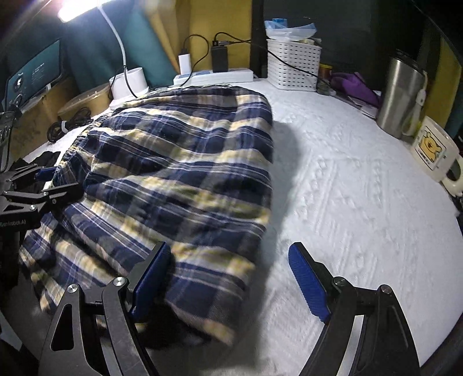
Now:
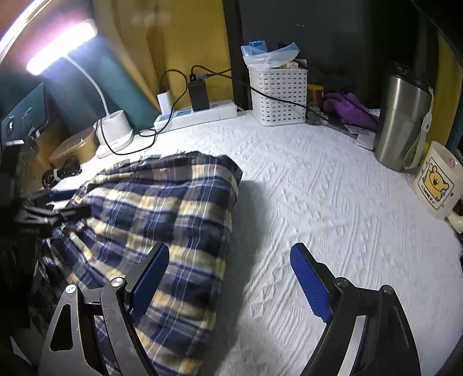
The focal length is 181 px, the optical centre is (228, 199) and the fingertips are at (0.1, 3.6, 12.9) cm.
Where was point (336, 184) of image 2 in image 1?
[348, 134]
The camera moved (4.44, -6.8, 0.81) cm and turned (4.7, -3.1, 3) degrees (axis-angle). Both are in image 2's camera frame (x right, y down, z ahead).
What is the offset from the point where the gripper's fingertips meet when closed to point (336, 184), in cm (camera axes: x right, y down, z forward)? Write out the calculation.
In image 1: (348, 134)
Lens distortion: too large to triangulate
Depth ≈ 19.5 cm
Right of the camera ≈ 13.4 cm
Down from the camera ≈ -1.9 cm
From the fingertips = (right, down, depth) - fingertips = (13.4, -1.9, 19.5) - (0.1, 3.6, 12.9) = (13.3, -5.5, 6.6) cm
Between the fingers? no
